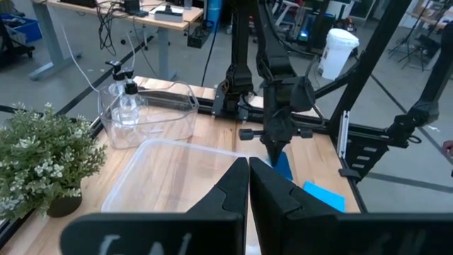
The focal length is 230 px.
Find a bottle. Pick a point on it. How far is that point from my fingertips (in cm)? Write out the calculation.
Where the fingertips would meet: pixel (249, 169), depth ≈ 11.0 cm
Bottle: pixel (117, 86), depth ≈ 61.0 cm
Ahead = object depth - fingertip depth = 61.0 - 11.0 = 50.0 cm
Right of the fingertips ≈ -30.7 cm
Down from the fingertips ≈ -13.5 cm
Total distance = √(ahead² + right² + down²) = √(50.0² + (-30.7)² + (-13.5)²) = 60.2 cm
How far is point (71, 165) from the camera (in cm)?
38.3
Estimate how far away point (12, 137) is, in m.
0.328
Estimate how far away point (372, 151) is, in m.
0.815
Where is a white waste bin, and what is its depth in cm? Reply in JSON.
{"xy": [342, 43], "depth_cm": 298.5}
